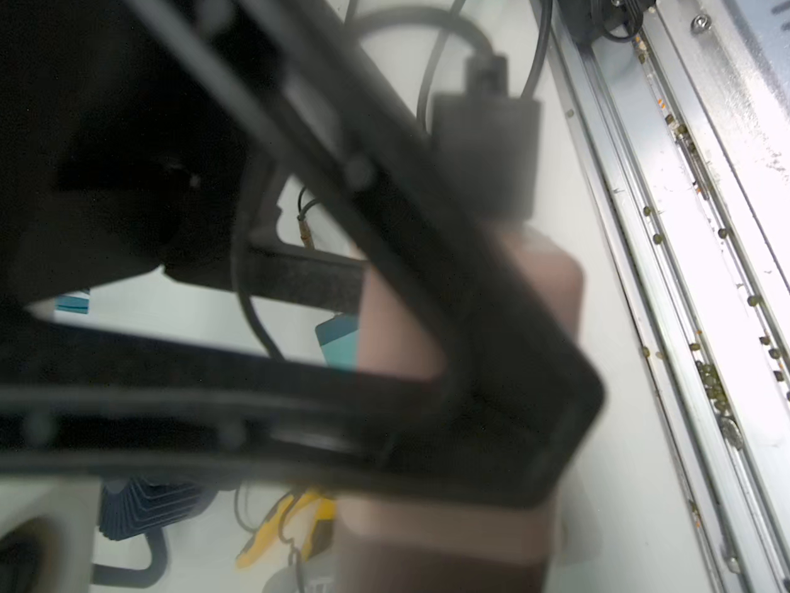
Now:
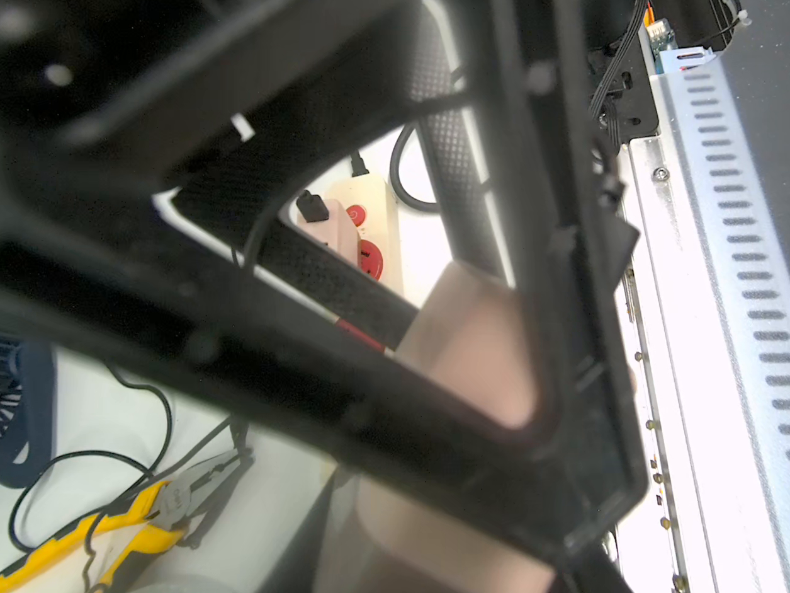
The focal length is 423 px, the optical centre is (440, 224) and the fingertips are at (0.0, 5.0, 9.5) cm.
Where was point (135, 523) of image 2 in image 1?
[313, 499]
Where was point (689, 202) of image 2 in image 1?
[743, 40]
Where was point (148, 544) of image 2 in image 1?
[326, 512]
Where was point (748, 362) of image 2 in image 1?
out of view
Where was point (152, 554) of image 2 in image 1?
[331, 519]
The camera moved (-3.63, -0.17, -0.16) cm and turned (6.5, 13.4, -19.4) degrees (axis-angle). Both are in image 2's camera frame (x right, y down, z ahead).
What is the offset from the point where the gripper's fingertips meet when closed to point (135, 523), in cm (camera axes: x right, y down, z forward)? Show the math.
Match in image 1: (313, 499)
Lens distortion: small, but non-square pixels can throw off triangulation
Depth by eye ≈ 25.1 cm
Right of the camera ≈ -18.2 cm
Down from the camera ≈ 16.7 cm
From the fingertips = (right, down, depth) − fingertips = (-18.2, 16.7, 25.1) − (0.0, 5.0, 9.5) = (-18.2, 11.7, 15.6) cm
Between the fingers? no
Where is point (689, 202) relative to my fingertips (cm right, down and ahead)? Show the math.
Match in image 1: (743, 40)
Lens distortion: small
Corrected for the turn = (743, 40) rotated by (-6.5, -13.4, 19.4) degrees = (636, 191)
Disparity in x = 636 − 689 = -53 px
Pixels from centre = 636 − 440 = 196 px
Depth = (focal length × move right − pixels from centre × move ahead) ÷ disparity = (423 × (-3.63) − 196 × (-0.16)) ÷ (-53) = (-1535.49 − (-31.36)) ÷ (-53) = -1504.13 ÷ (-53) = 28.4 cm
Right of the camera = (x − centre x) × depth ÷ focal length = (689 − 440) × 28.4 ÷ 423 = 16.7 cm
Down from the camera = (y − centre y) × depth ÷ focal length = (202 − 224) × 28.4 ÷ 423 = -1.5 cm
From the fingertips = (right, down, depth) − fingertips = (16.7, -1.5, 28.4) − (0.0, 5.0, 9.5) = (16.7, -6.5, 18.9) cm
Between the fingers? no
